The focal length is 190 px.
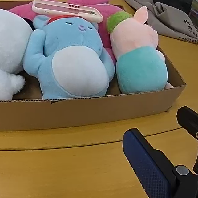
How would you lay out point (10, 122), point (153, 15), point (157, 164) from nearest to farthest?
point (157, 164)
point (10, 122)
point (153, 15)

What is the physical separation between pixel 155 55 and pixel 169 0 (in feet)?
2.387

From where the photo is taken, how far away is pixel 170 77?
1.303 feet

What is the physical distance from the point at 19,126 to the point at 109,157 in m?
0.154

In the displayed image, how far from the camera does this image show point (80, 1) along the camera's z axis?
1.480 ft

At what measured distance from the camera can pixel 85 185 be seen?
264 millimetres

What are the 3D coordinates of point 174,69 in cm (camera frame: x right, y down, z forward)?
(16.5, -5.7, 38.3)

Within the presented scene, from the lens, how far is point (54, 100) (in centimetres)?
24.2

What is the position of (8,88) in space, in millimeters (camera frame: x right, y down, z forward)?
(-140, -14, 272)

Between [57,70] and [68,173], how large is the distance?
158 millimetres

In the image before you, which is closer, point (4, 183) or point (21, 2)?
point (4, 183)

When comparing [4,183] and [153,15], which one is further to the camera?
[153,15]

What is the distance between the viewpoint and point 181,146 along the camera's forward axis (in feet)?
1.176

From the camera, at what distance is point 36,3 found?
34.0 centimetres

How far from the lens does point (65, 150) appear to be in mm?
291

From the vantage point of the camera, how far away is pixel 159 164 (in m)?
0.089

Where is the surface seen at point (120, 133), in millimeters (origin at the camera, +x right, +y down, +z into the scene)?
(41, 62, 342)

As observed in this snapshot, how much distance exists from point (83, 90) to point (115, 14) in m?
0.188

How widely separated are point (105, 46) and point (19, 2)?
258 millimetres

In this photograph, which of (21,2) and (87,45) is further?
(21,2)

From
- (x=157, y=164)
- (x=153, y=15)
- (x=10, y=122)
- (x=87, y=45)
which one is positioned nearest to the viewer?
(x=157, y=164)

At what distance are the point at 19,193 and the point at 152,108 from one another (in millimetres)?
277

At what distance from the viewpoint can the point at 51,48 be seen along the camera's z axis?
11.71 inches
